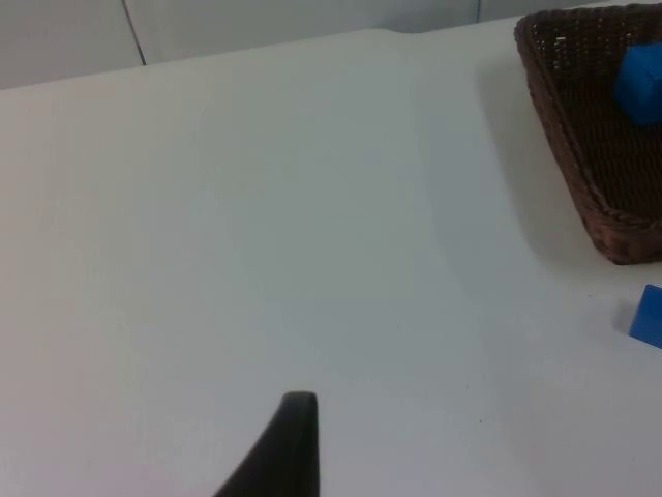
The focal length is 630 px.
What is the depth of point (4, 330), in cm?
49.6
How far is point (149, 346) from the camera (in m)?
0.479
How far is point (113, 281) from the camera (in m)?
0.523
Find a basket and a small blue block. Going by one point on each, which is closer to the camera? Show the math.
Basket: pixel (571, 49), depth ≈ 62.6 cm
Small blue block: pixel (644, 320), depth ≈ 44.3 cm
Compare the depths: 44.3 < 62.6
Closer: small blue block
